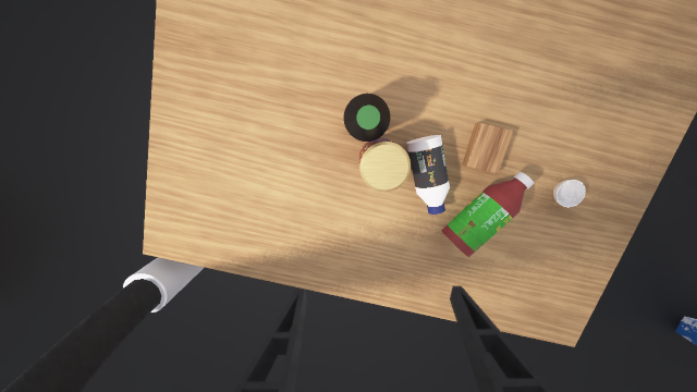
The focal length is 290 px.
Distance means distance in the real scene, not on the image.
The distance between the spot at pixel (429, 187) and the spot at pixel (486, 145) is 12.3 cm.
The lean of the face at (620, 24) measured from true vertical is 90 degrees.
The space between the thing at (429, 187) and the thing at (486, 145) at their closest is 3.7 cm.
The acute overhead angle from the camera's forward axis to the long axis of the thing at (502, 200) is 38 degrees.
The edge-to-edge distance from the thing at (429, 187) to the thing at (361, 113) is 4.8 cm.
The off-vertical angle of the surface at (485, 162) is 90 degrees.
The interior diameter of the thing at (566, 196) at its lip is 4.8 cm.
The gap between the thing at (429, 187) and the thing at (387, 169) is 1.2 cm.
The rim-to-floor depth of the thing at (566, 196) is 1.8 cm.
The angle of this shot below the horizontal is 76 degrees.
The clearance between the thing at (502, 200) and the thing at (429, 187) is 2.5 cm.
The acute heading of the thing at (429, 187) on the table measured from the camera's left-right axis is 76 degrees.
